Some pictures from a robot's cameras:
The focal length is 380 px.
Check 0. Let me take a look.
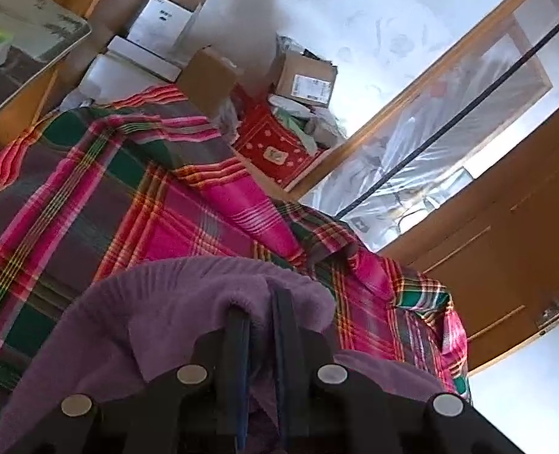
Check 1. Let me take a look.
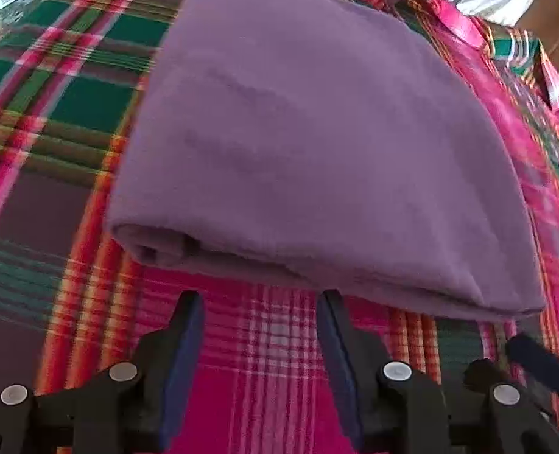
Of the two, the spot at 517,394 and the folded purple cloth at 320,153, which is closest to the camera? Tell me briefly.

The spot at 517,394.

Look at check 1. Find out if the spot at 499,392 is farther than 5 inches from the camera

No

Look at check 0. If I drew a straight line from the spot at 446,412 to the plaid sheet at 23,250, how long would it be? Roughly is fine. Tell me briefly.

Just about 11 inches.

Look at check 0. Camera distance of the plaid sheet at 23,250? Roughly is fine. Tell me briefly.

9 inches, roughly.

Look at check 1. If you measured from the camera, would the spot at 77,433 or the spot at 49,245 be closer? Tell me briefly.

The spot at 77,433 is the nearer one.

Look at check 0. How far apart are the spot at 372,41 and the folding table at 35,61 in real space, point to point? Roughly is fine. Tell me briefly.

It comes to 47 inches.

